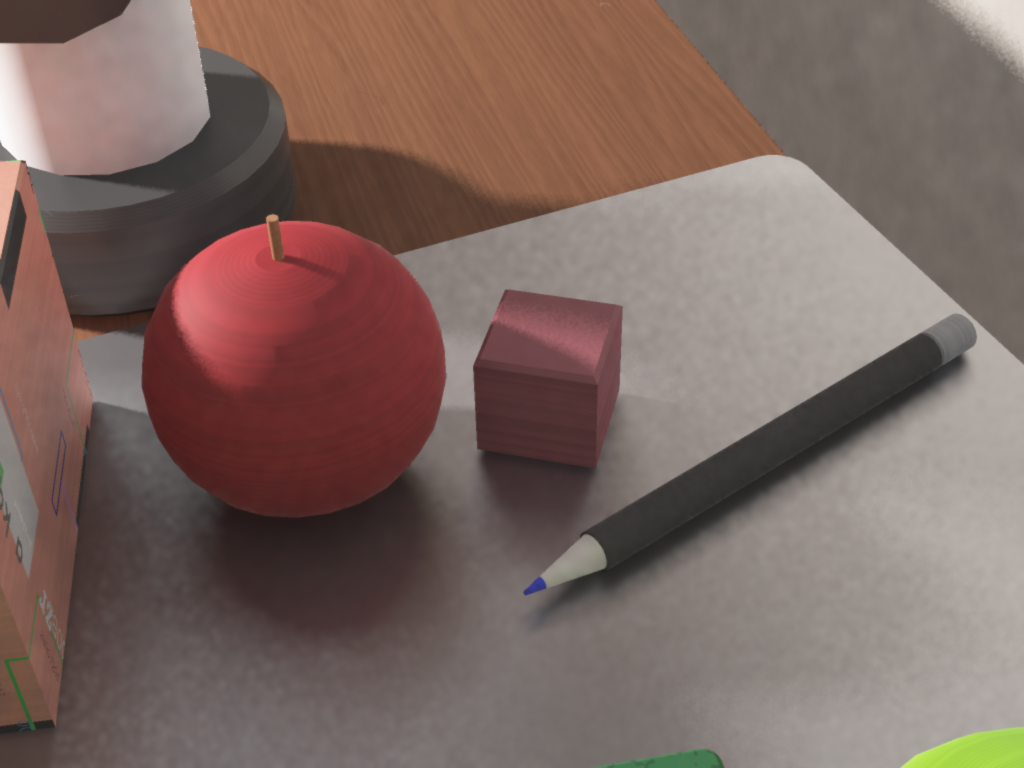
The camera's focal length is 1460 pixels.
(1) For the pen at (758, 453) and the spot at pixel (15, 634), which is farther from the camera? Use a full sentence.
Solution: Given the pen at (758, 453) and the spot at pixel (15, 634), the farther one from the lens is the pen at (758, 453).
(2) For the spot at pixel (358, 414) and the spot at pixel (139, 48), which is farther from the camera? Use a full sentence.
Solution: Given the spot at pixel (358, 414) and the spot at pixel (139, 48), the farther one from the lens is the spot at pixel (139, 48).
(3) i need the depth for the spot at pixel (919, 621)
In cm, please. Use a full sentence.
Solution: The spot at pixel (919, 621) lies at roughly 31 cm from the camera.
